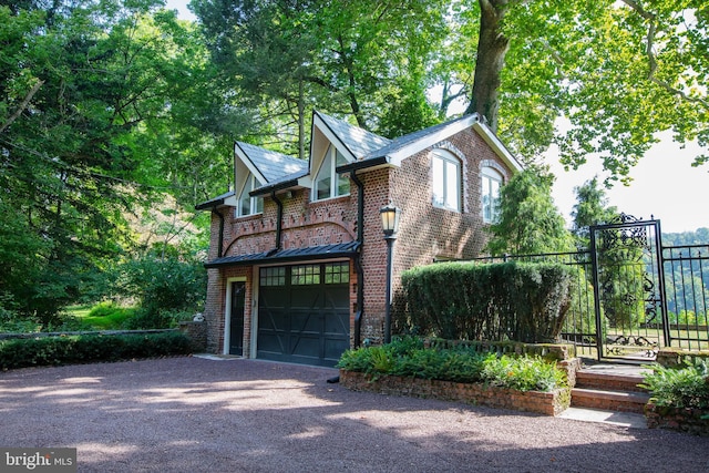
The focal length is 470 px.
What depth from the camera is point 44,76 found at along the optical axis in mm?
18297

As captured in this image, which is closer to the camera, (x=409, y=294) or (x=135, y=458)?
(x=135, y=458)

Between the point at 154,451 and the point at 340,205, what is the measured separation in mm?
8105

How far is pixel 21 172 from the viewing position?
17.0 meters

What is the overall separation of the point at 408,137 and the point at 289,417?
29.7 ft

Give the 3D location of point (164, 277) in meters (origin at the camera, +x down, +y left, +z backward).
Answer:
(1.55, 7.17, -17.69)

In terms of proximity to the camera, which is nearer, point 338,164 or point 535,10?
point 338,164

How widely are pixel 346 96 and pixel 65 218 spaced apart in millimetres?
14339

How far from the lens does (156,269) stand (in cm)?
1775

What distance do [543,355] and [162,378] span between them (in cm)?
793

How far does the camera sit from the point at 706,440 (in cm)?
554

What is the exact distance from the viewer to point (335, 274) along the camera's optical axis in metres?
12.5

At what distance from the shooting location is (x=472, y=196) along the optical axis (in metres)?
14.2

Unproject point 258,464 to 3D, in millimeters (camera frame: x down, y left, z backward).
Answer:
(2273, 954, -4668)

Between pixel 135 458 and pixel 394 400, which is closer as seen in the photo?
pixel 135 458

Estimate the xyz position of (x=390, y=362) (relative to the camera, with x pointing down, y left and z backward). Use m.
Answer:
(2.33, -0.66, -8.63)

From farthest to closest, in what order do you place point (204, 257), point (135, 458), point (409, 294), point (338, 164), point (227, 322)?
point (204, 257) → point (227, 322) → point (338, 164) → point (409, 294) → point (135, 458)

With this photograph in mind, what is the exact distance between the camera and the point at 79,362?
42.4ft

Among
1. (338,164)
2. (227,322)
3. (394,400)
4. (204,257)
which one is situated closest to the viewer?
(394,400)

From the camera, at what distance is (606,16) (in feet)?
57.2

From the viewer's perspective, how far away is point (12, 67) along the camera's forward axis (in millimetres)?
16625

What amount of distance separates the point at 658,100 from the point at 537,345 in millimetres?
13965

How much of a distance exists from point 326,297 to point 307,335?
4.12 ft
